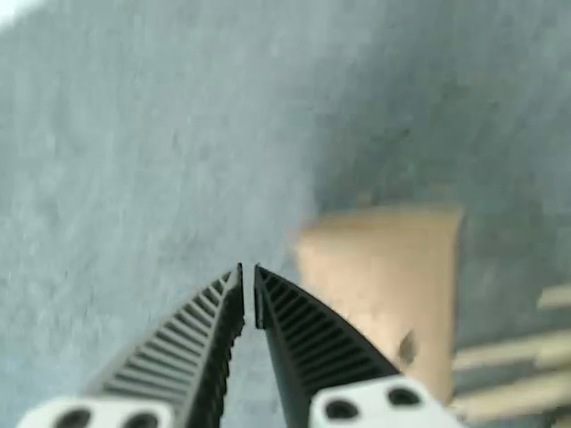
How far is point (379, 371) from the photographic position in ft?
0.282

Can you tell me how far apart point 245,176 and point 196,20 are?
98mm

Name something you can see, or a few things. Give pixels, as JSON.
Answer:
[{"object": "tipped-over paper cup", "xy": [384, 285]}]

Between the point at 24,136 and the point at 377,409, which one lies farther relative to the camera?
the point at 24,136

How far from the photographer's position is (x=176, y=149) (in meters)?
0.246

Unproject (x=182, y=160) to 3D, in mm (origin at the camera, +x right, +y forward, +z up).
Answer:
(-62, 245, 33)

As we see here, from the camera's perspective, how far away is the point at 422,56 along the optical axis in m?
0.208

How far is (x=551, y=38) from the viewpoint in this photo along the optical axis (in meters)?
0.192

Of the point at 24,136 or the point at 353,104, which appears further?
the point at 24,136

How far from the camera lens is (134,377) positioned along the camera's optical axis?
8.3cm

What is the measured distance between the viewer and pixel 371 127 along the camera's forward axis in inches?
8.45

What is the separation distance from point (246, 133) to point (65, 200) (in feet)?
0.437

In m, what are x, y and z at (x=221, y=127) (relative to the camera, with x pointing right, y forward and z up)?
(-0.037, 0.237, 0.051)

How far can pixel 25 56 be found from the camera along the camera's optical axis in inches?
10.90

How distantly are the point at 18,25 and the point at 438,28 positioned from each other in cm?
27.5

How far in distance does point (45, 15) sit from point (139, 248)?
172 mm

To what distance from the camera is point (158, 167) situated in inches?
9.80

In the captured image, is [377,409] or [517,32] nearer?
[377,409]
